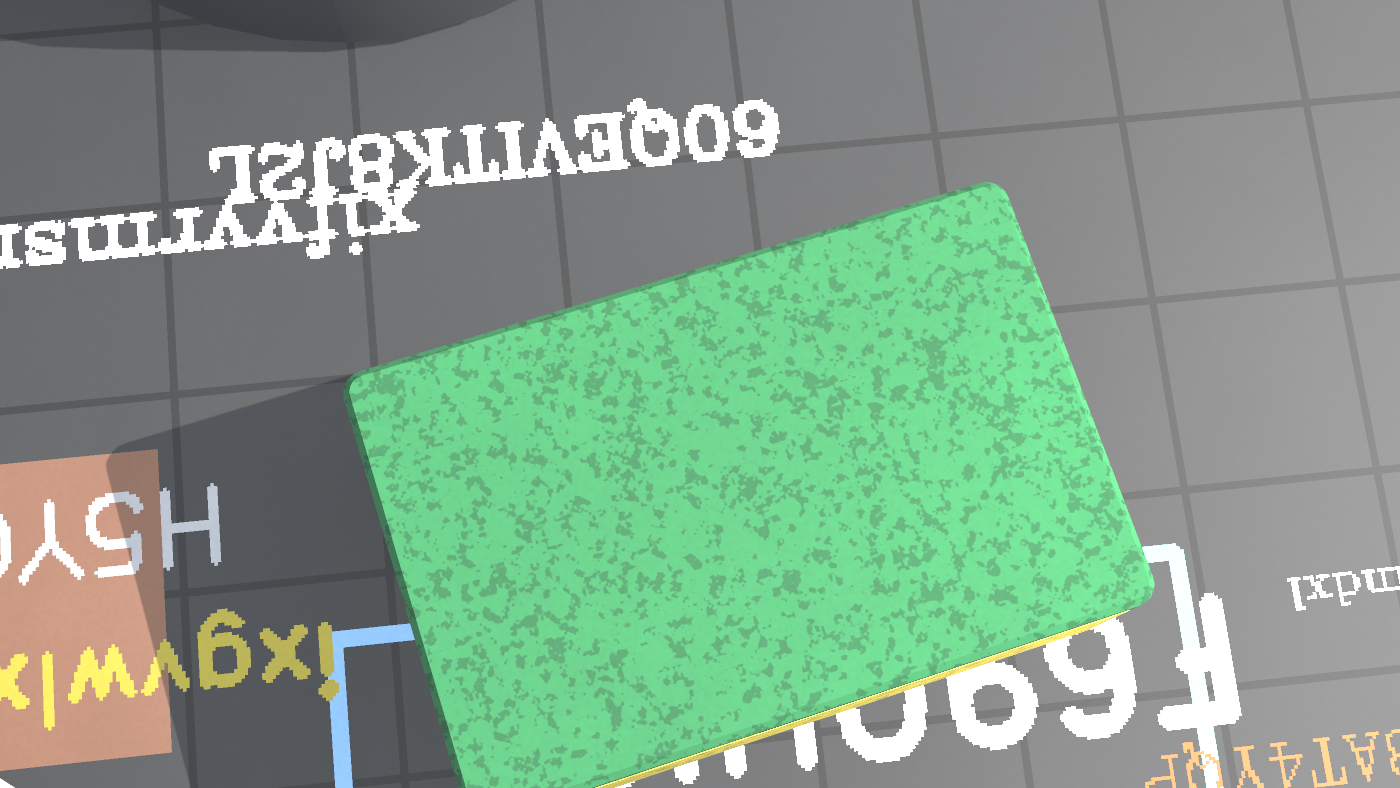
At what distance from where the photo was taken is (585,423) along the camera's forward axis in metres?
0.265

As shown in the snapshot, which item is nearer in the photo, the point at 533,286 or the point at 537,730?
the point at 537,730

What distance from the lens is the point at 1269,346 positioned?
1.006ft

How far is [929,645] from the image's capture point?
10.23 inches

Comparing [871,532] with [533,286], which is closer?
[871,532]

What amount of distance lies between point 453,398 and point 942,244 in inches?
2.84

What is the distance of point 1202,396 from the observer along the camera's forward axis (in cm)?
30.4

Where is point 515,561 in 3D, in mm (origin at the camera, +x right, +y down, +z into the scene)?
(-25, 23, 260)

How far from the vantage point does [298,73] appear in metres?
0.311

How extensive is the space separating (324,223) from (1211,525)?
0.147 metres

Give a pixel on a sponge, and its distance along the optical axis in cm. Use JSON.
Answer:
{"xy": [743, 497], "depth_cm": 26.4}

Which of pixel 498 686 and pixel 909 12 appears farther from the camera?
pixel 909 12

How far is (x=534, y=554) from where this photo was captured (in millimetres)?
261

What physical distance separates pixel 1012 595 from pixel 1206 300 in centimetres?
7.4

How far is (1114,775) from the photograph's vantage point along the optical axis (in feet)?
0.951

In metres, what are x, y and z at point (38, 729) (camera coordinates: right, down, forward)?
(-0.098, 0.050, 0.285)

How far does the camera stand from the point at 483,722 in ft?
0.837
